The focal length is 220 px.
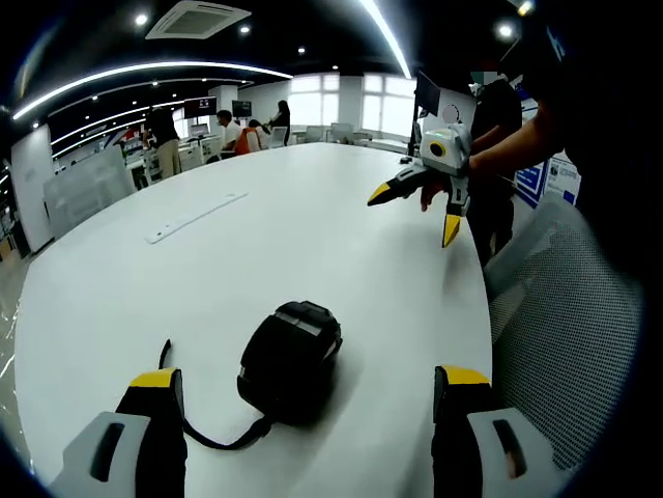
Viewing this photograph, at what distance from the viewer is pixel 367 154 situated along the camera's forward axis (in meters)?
1.163

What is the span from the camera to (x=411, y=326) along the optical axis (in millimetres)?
229

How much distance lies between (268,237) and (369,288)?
0.199 metres

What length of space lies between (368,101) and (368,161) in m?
4.910

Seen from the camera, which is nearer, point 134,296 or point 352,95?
point 134,296

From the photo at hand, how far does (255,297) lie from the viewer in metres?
0.264

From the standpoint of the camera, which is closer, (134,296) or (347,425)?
(347,425)

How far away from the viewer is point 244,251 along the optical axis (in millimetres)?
343

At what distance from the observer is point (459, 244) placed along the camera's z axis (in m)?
0.375

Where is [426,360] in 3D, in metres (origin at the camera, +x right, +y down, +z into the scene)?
(0.109, 0.099, 0.193)

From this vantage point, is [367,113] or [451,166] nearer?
[451,166]

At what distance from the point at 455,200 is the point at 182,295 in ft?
1.369

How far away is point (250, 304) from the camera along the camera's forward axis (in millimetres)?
255

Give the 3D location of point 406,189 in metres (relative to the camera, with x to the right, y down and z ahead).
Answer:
(0.140, -0.122, 0.323)

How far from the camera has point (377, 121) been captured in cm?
442.7

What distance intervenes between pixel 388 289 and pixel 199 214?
1.488 feet

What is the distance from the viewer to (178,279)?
28.4 centimetres
